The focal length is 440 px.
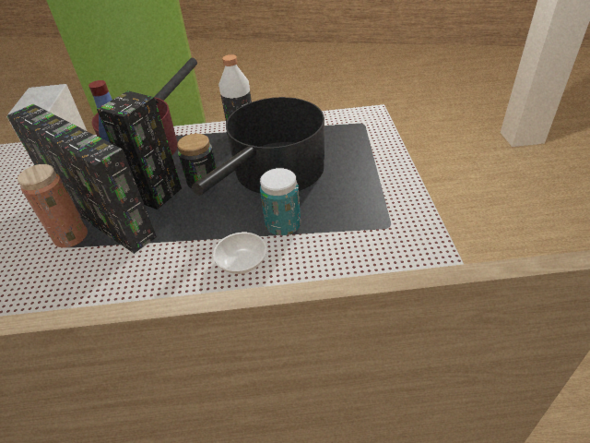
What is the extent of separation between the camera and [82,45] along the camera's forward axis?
8.104ft

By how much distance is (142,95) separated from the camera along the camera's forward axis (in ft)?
2.644

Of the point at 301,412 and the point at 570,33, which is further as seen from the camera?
the point at 570,33

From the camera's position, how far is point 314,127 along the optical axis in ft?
3.175

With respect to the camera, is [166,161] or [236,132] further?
[236,132]

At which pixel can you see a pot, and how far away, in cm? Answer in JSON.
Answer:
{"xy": [272, 131], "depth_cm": 102.2}

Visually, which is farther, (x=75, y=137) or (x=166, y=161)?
(x=166, y=161)

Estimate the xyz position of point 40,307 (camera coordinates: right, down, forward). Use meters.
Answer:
(-0.418, 0.141, 0.730)

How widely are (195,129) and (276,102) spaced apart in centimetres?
25.3

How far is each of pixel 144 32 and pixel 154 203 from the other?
1944 millimetres

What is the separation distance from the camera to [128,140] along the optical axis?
2.593ft

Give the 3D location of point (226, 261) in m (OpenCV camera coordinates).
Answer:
(-0.119, 0.070, 0.771)

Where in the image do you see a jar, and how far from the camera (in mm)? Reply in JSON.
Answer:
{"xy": [280, 201], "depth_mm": 754}

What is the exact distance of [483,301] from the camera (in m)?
0.385

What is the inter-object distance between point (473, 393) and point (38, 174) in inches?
28.63

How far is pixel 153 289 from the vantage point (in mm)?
743

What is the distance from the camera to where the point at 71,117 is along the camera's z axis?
2000 mm

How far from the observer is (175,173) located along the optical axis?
90.9cm

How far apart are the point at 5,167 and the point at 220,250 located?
2.105 feet
